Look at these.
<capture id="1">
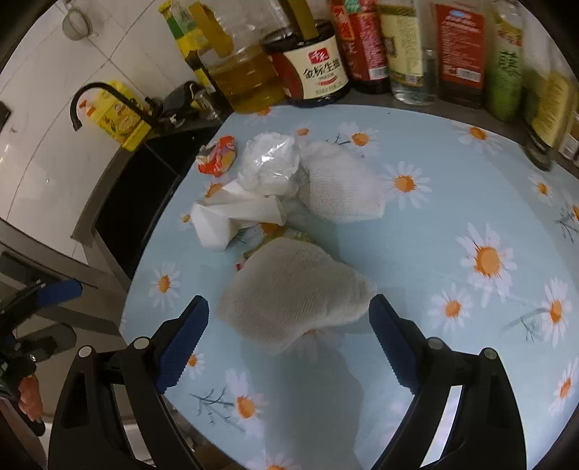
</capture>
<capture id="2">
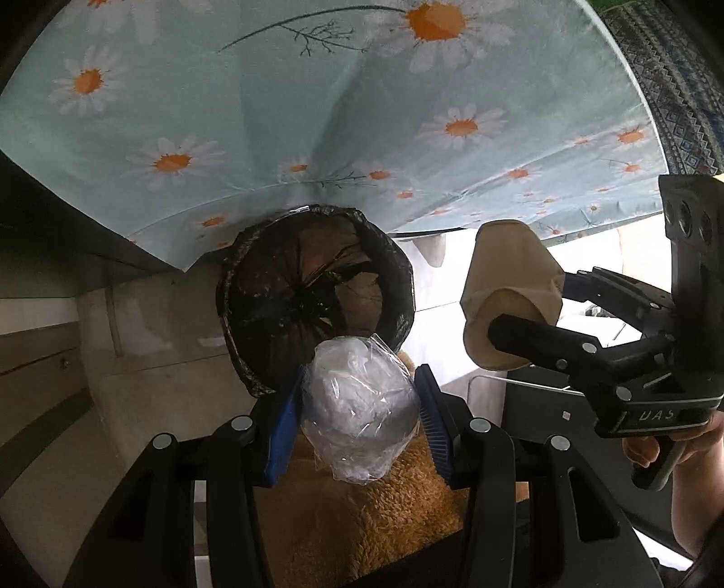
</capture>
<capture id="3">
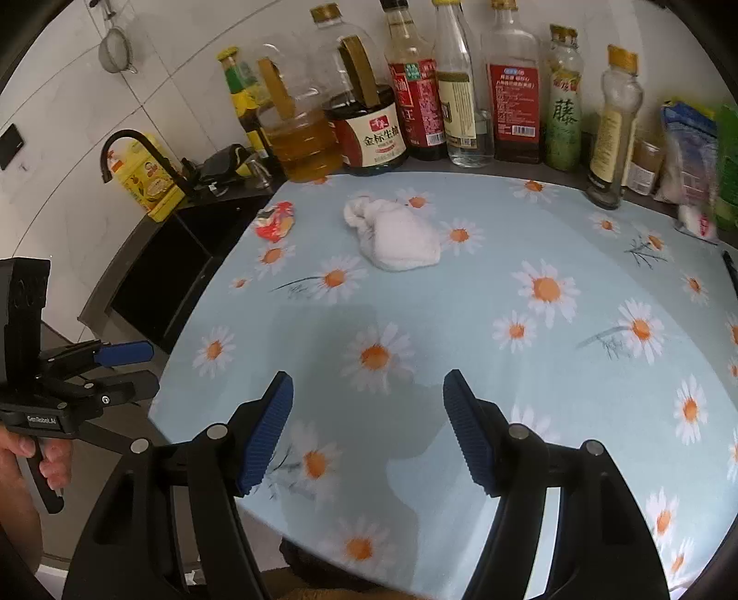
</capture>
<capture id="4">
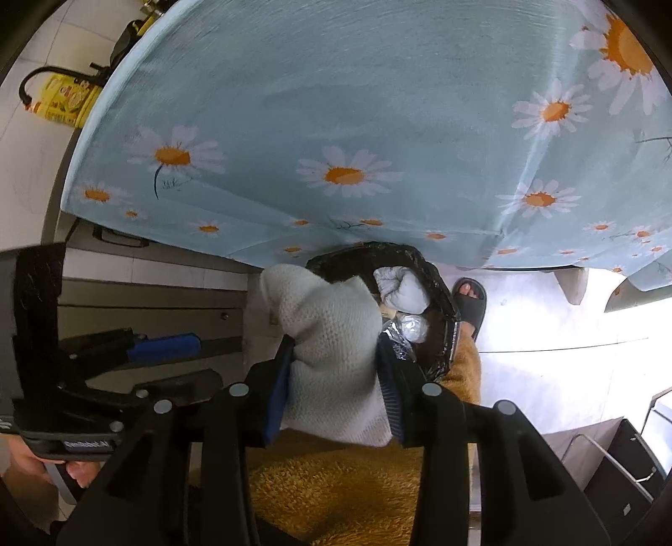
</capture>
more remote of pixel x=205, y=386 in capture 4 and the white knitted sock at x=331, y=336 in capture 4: pixel x=205, y=386 in capture 4
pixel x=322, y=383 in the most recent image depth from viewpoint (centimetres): 9.9
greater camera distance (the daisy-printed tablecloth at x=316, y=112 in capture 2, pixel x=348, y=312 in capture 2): pixel x=348, y=312 in capture 2
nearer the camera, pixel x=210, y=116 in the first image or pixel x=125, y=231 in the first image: pixel x=210, y=116 in the first image
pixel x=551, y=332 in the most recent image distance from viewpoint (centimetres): 61.7
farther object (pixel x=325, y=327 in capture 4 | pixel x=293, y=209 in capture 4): pixel x=293, y=209 in capture 4
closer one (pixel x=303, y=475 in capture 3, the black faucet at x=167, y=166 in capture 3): pixel x=303, y=475 in capture 3
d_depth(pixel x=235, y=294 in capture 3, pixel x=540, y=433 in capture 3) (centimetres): 16.2
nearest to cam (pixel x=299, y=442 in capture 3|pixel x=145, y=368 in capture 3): pixel x=299, y=442 in capture 3
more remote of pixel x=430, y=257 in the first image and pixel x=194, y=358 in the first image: pixel x=194, y=358 in the first image
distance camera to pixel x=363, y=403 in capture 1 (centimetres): 12.4
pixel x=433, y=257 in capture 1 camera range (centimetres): 14.6
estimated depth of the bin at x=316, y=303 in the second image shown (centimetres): 46.3
